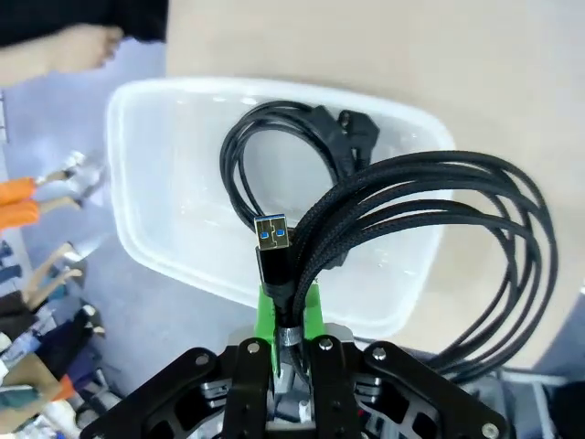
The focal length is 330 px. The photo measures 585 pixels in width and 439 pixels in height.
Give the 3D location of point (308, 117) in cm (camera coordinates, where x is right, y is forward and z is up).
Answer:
(1.5, 28.3, 9.5)

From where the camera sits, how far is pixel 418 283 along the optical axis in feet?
0.885

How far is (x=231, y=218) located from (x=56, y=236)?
8.263 ft

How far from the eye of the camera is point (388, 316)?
29.5cm

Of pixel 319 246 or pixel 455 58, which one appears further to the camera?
pixel 455 58

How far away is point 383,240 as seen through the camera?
0.376 meters

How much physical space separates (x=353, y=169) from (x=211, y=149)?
191 mm

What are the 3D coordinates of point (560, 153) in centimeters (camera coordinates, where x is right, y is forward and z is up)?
(29.4, 27.2, 7.8)

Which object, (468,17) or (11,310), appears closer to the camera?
(468,17)

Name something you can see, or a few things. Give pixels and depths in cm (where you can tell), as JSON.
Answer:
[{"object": "USB plug", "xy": [272, 240], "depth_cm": 12.4}, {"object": "black cable coil", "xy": [430, 172]}]

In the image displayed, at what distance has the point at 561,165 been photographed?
0.275 meters

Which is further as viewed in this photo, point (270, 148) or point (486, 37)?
point (270, 148)

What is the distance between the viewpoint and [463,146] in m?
0.310

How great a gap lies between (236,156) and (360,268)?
0.648 ft

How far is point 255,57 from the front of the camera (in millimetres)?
340

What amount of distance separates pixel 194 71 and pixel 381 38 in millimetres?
225

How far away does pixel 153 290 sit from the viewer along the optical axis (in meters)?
1.977

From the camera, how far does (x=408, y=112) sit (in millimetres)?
220
